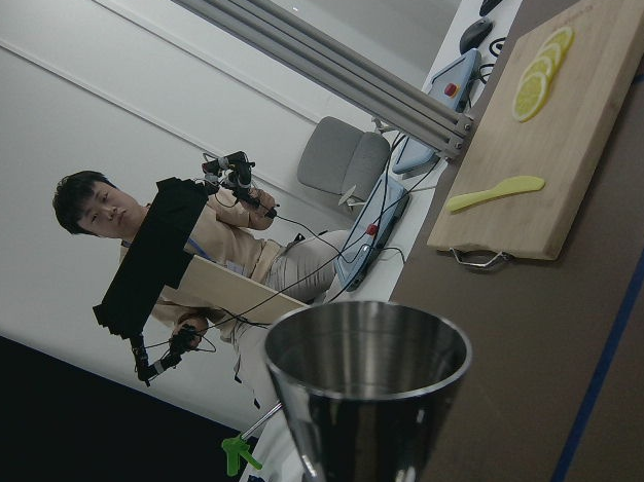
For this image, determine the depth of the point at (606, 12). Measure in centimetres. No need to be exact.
It's roughly 50 centimetres from the lens.
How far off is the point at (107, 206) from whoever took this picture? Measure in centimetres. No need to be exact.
Maybe 158 centimetres.
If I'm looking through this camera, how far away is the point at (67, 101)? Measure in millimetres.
It's roughly 2358 millimetres from the lens.
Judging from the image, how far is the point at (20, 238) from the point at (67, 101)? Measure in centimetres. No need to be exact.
71 centimetres
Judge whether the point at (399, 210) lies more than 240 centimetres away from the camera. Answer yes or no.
no
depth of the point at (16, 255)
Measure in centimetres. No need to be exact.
Somewhere near 228 centimetres.
